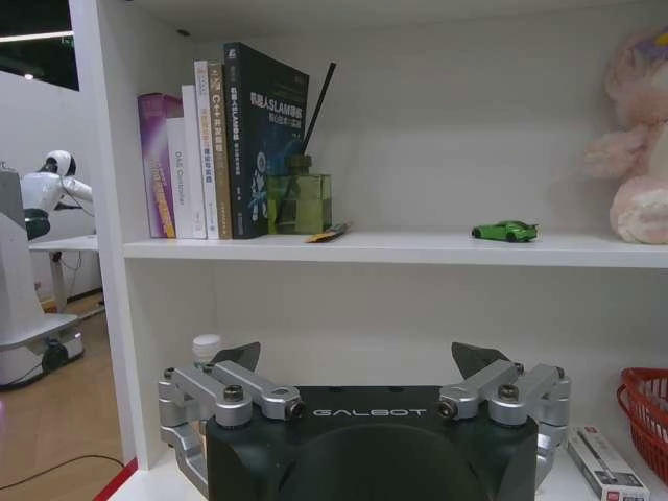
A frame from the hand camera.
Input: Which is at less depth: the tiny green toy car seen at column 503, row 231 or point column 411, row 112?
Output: The tiny green toy car seen at column 503, row 231
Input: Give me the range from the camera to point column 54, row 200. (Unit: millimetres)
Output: Approximately 2688 mm
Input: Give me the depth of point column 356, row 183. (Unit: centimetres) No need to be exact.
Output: Approximately 71 cm
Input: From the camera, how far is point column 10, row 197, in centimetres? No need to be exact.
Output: Approximately 234 cm
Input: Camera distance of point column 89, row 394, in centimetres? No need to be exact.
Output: Approximately 234 cm
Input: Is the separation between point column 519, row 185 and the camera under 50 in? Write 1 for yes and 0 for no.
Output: 1
